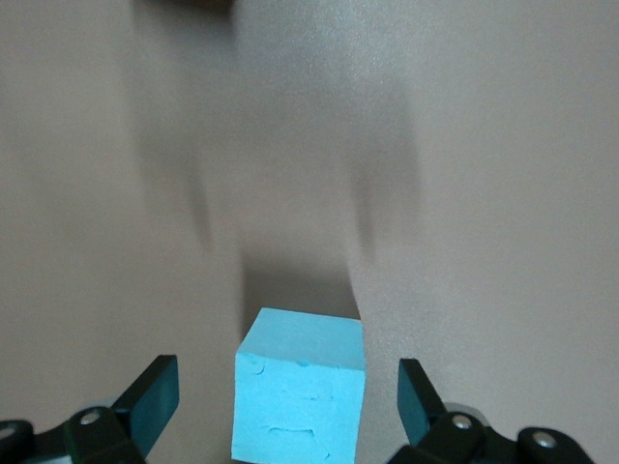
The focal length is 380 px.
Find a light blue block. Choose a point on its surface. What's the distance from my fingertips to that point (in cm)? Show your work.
Where the fingertips would meet: pixel (289, 377), depth ~ 16.4 cm
Light blue block: pixel (300, 367), depth ~ 17.3 cm
Forward = object depth - fingertip depth = 17.3 - 16.4 = 0.9 cm
Right of the fingertips ~ 0.5 cm
Down from the fingertips ~ -0.1 cm
Straight-line distance = sqrt(forward**2 + right**2 + down**2) = sqrt(0.9**2 + 0.5**2 + (-0.1)**2) = 1.0 cm
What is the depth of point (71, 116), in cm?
22.1
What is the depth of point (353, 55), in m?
0.20
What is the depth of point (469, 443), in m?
0.10
